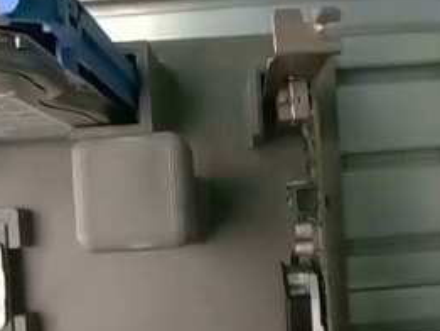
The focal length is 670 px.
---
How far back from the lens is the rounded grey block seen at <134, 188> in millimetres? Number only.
166

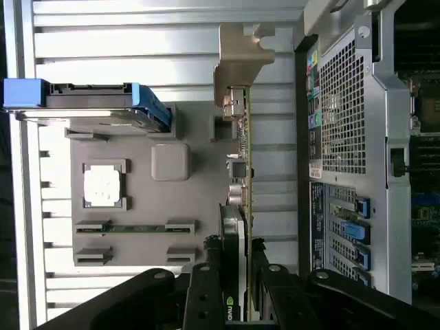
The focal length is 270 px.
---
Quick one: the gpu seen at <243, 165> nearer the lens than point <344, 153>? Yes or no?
yes

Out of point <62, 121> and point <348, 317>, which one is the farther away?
point <62, 121>

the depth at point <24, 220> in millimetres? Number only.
349

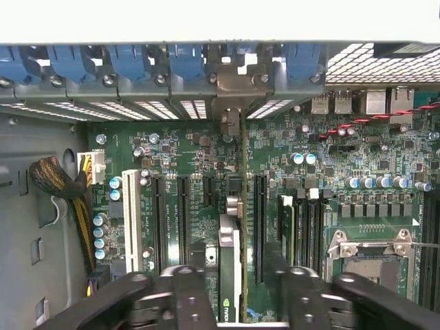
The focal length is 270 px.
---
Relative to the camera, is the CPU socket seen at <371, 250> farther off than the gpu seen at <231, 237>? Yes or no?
yes

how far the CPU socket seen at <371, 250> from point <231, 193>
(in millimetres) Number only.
145

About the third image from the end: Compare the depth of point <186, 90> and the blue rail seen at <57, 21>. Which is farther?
point <186, 90>

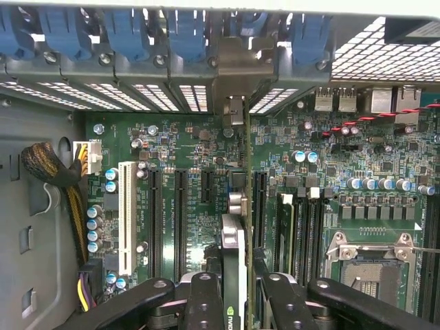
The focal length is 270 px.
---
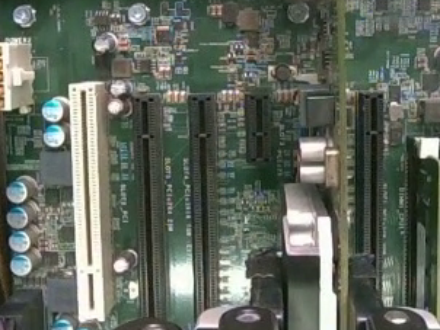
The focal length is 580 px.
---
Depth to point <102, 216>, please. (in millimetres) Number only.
216

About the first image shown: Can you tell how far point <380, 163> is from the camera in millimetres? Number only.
306

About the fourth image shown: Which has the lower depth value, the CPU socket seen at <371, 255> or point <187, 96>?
point <187, 96>

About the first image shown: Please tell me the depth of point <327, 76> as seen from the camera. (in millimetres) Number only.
309

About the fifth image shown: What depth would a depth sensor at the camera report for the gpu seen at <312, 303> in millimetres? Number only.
146

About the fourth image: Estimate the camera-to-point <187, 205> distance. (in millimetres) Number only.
215

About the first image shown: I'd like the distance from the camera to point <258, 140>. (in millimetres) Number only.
283

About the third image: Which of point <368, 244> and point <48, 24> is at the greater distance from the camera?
point <368, 244>

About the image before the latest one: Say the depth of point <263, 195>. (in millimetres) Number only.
212

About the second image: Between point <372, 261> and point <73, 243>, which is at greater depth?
point <73, 243>

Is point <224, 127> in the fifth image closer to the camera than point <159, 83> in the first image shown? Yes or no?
yes

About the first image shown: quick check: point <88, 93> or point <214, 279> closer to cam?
point <88, 93>

